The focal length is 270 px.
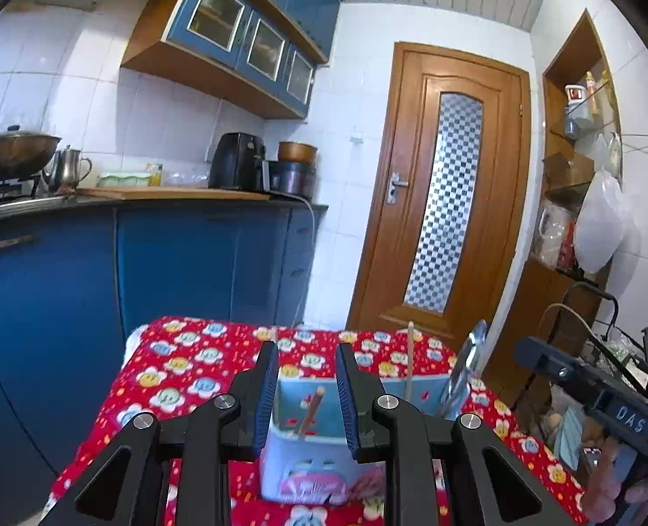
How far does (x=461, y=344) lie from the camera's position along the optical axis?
145.3 centimetres

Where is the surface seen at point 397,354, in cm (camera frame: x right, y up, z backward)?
(13.8, -16.6, -47.2)

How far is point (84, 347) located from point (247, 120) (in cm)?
150.3

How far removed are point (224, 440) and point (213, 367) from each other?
32.0 centimetres

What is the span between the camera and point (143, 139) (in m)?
0.888

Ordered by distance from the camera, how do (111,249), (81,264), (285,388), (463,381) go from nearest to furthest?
(285,388) → (463,381) → (81,264) → (111,249)

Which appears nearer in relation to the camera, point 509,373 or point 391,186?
point 509,373

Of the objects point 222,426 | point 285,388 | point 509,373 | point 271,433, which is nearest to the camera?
point 222,426

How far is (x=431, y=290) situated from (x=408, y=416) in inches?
61.02

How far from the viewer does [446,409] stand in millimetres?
229

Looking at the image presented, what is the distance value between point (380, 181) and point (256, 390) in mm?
1524

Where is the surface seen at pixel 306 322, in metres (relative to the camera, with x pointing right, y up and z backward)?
(-0.117, -0.399, -1.791)

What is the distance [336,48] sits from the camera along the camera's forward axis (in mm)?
1399

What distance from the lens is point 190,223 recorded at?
705mm

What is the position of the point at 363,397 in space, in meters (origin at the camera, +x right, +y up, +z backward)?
(0.013, -0.043, -0.080)

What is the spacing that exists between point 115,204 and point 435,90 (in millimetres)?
1636

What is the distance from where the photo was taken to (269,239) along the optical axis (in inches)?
45.34

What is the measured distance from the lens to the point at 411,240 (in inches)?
58.38

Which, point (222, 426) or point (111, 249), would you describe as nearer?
point (222, 426)

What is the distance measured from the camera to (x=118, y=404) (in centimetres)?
21.3

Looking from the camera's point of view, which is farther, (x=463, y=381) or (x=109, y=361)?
(x=109, y=361)

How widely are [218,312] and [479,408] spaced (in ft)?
2.847

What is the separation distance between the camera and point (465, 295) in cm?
141.4
